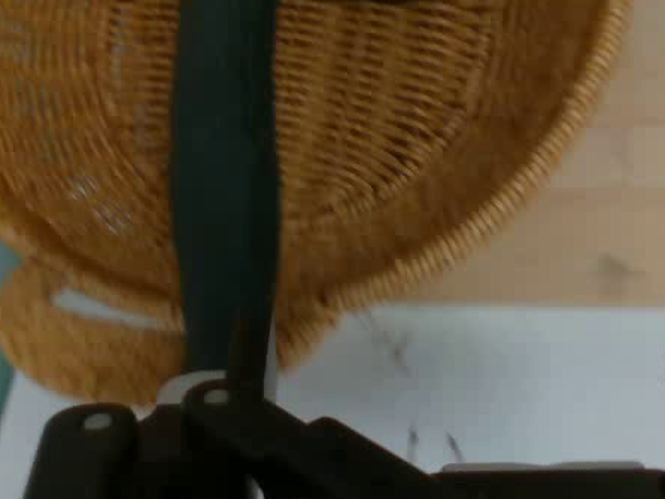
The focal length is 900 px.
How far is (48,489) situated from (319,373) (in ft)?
0.77

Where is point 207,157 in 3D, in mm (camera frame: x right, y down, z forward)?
(-38, -28, 272)

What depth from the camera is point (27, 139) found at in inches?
14.05

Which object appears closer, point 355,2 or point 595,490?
point 595,490

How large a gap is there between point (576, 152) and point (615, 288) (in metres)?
0.05

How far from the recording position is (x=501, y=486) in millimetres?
116

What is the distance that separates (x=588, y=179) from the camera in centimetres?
34.1

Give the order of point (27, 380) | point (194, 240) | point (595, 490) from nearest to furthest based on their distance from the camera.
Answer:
point (595, 490), point (194, 240), point (27, 380)

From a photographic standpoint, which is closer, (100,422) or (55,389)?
(100,422)

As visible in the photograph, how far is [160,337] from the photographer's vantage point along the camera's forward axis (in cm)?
35.6

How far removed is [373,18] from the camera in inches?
14.30

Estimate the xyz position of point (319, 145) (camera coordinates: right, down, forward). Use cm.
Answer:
(-0.5, -4.2, 35.9)

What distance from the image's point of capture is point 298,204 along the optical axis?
35.7cm

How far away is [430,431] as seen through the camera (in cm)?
33.5

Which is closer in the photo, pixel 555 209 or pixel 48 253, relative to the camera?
pixel 48 253

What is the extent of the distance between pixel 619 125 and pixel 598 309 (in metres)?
0.07

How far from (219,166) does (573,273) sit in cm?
14.3

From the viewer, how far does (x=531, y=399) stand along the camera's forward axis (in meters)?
0.33

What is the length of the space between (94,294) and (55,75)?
11.9 centimetres

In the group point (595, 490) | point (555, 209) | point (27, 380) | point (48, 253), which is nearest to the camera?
point (595, 490)

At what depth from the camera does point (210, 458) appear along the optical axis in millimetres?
133

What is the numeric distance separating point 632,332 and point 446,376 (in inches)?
2.69

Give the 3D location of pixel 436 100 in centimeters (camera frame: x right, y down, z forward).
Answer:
(4.1, -5.9, 35.3)
